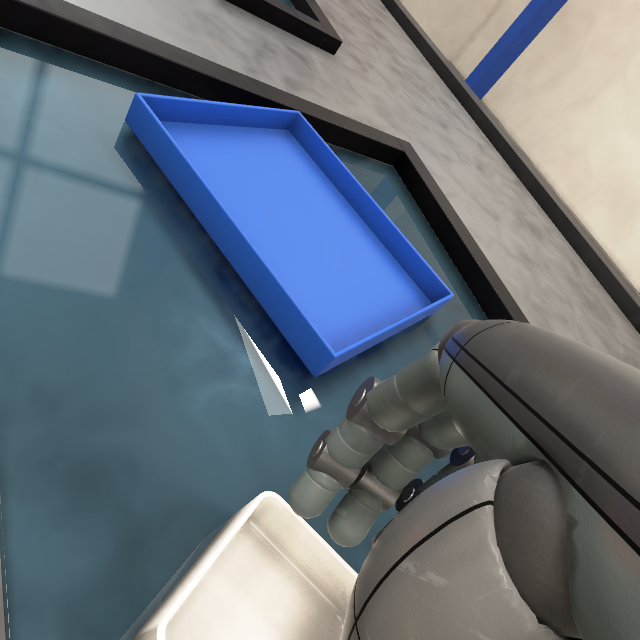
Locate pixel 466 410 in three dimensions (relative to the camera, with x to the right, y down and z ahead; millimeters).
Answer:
(32, 20, 114)

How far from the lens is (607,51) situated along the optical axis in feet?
16.733

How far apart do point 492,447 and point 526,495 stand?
20mm

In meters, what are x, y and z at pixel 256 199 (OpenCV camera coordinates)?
(-0.059, -0.113, 0.483)

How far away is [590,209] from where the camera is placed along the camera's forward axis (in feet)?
16.924

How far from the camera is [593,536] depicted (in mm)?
68

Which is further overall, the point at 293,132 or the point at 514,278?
the point at 514,278

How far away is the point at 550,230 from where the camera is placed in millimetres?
1044

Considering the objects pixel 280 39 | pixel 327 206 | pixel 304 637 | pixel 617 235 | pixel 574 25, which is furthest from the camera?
pixel 574 25

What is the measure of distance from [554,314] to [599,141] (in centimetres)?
527.7

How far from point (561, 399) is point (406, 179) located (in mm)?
691

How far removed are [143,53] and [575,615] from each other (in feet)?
1.836

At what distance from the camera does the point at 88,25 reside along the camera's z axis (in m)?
0.465

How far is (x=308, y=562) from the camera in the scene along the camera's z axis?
27.9cm

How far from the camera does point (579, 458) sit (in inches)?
3.03

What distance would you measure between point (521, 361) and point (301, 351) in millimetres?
290

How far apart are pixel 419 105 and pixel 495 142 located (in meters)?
0.254

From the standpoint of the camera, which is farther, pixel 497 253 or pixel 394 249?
pixel 497 253

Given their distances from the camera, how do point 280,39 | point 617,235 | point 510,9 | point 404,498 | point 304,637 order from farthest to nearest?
point 510,9 > point 617,235 > point 280,39 > point 304,637 > point 404,498

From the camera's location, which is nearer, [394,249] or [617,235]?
[394,249]

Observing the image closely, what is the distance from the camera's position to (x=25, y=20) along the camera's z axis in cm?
44.0

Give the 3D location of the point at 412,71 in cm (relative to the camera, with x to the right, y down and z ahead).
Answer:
(21.4, -57.5, 119.8)

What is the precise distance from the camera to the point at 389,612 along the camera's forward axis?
0.087 meters
